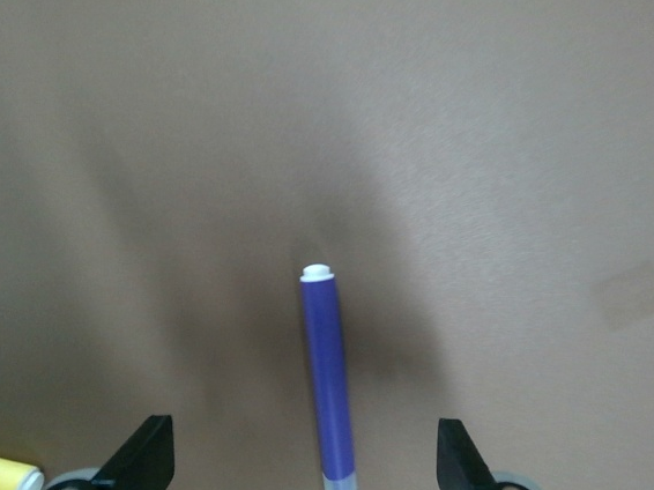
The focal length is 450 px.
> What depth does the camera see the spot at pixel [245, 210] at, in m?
Its depth is about 0.205 m.
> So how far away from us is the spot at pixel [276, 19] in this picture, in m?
Estimated at 0.197 m.
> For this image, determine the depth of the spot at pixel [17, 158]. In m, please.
0.214 m, roughly.
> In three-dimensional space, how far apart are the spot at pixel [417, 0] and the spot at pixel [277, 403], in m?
I get 0.190 m.
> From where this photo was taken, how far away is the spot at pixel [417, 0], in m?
I'd say 0.190 m.
